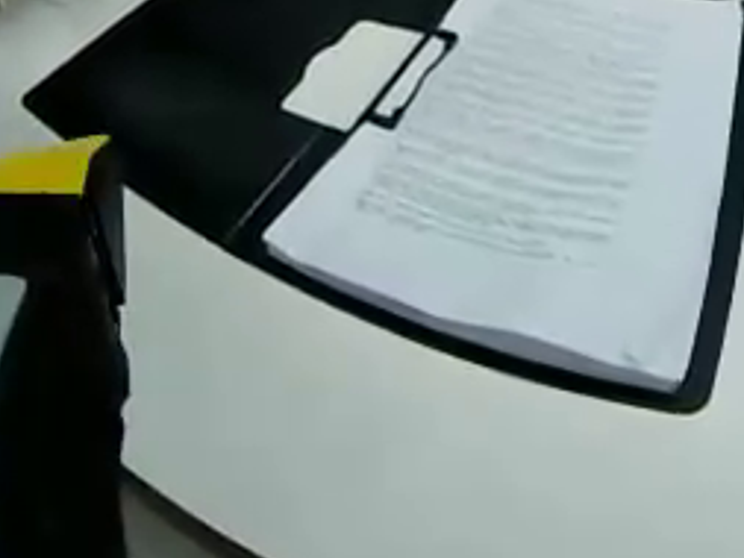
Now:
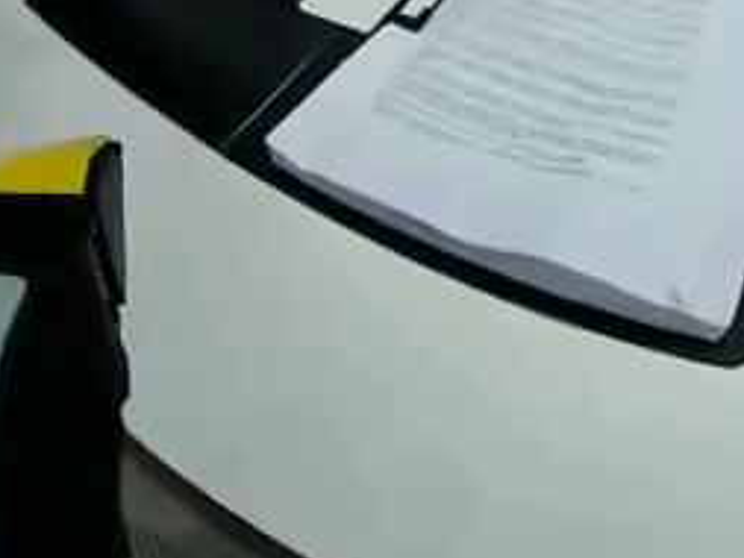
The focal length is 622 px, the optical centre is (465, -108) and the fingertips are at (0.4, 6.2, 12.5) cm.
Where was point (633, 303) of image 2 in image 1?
[594, 364]
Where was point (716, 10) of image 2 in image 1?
[666, 92]
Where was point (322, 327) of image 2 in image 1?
[324, 396]
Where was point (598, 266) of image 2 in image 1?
[560, 334]
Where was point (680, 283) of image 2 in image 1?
[634, 346]
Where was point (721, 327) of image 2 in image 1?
[675, 381]
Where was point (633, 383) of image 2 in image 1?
[599, 431]
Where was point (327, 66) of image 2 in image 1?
[313, 164]
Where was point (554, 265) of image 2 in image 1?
[522, 336]
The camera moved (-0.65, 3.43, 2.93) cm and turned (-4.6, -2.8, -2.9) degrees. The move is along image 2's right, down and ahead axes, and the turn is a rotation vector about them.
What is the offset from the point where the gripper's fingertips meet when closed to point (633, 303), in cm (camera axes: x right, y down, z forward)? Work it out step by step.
Same point in image 1: (594, 364)
Lens distortion: too large to triangulate
Estimated depth ≈ 18.9 cm
Right of the camera ≈ 6.3 cm
Down from the camera ≈ 15.4 cm
From the fingertips = (right, down, depth) - fingertips = (6.3, 15.4, 18.9) - (0.4, 6.2, 12.5) = (5.9, 9.2, 6.4) cm
Would the fingertips close on that exact spot? no
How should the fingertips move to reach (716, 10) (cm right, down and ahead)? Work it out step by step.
Same point in image 1: (666, 92)
Lens distortion: too large to triangulate
Estimated depth ≈ 32.8 cm
Right of the camera ≈ 14.2 cm
Down from the camera ≈ 6.7 cm
From the fingertips = (right, down, depth) - fingertips = (14.2, 6.7, 32.8) - (0.4, 6.2, 12.5) = (13.8, 0.5, 20.3) cm
Would the fingertips close on that exact spot? no
